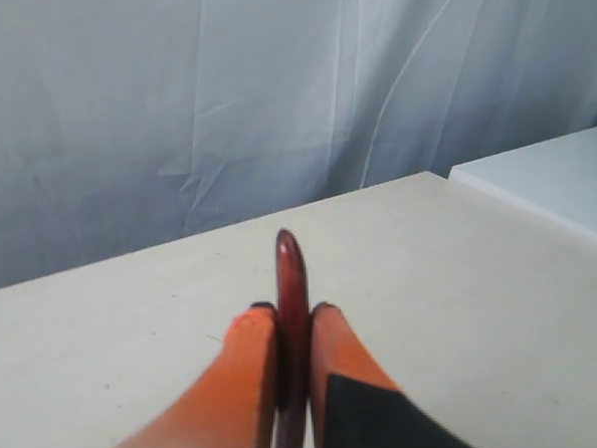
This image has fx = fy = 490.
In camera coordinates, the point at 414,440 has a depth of 6.7 centimeters.
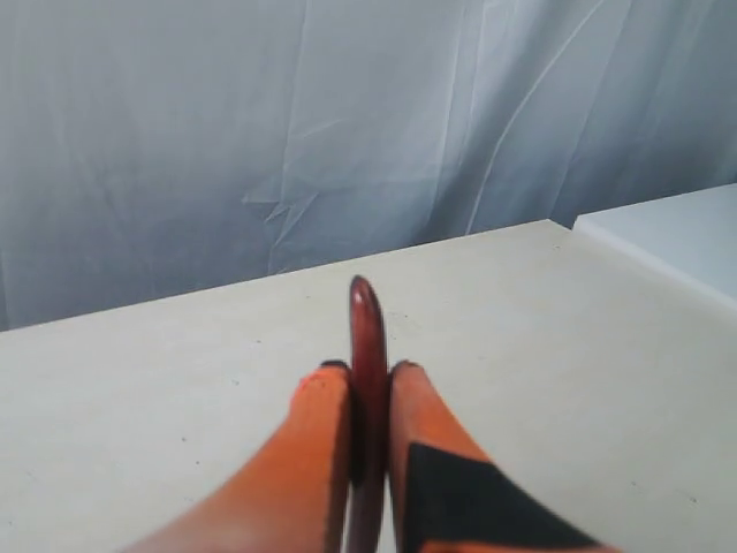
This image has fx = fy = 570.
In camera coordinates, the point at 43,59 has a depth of 39.2 centimeters.
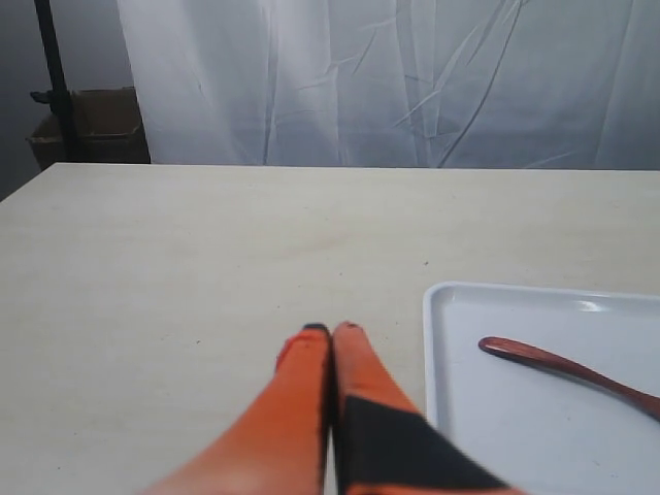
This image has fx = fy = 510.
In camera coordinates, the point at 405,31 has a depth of 74.3 centimeters.
